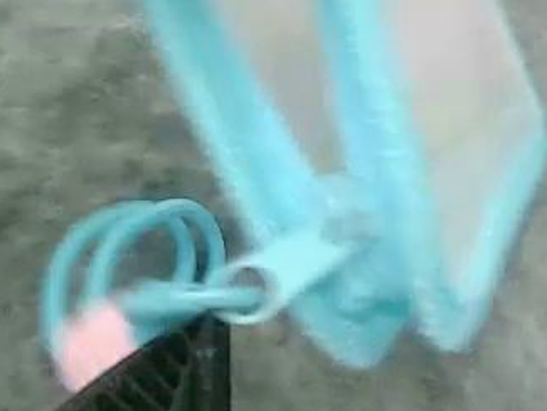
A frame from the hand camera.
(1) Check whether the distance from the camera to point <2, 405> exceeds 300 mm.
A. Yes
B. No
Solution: B
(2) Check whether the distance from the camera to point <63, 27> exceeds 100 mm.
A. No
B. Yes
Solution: B
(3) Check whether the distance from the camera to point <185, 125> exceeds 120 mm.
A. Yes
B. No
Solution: A
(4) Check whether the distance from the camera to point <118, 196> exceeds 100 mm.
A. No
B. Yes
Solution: B
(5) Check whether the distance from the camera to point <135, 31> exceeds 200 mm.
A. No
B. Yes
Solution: B
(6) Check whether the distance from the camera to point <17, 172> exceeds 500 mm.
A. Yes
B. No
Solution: B
